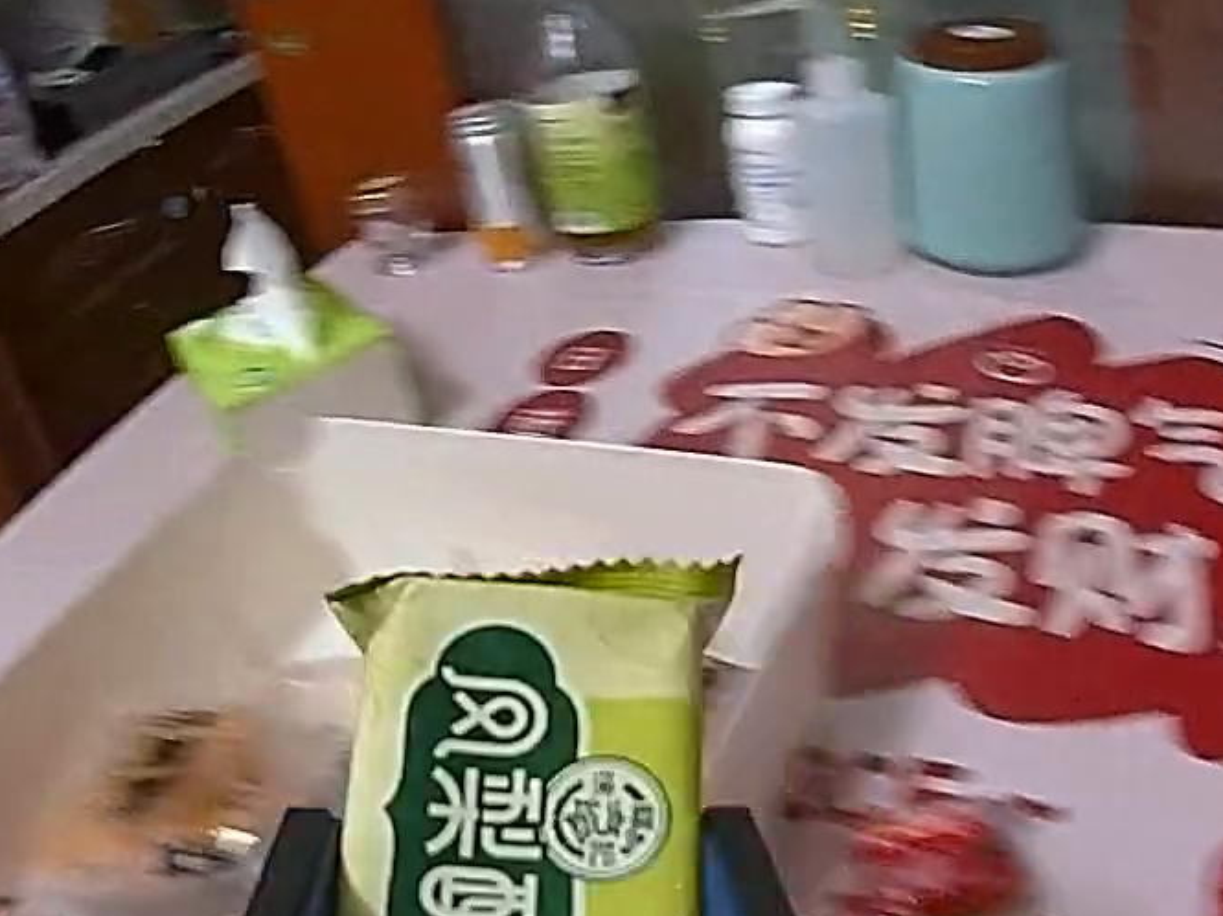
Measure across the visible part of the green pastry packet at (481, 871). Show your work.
Actual size ~ 3.5 cm
Edge pixels: (338, 872), (700, 870)
Size in the image = sqrt((700 - 338)**2 + (872 - 870)**2) = 362 px
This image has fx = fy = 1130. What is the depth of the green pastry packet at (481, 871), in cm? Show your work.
Distance from the camera = focal length * actual size / size in the image = 1130 * 3.5 / 362 = 10.9 cm
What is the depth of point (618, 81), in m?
0.597
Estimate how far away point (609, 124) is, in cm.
59.8
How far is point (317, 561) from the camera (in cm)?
42.7
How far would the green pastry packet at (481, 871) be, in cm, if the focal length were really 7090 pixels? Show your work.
Distance from the camera = focal length * actual size / size in the image = 7090 * 3.5 / 362 = 68.5 cm
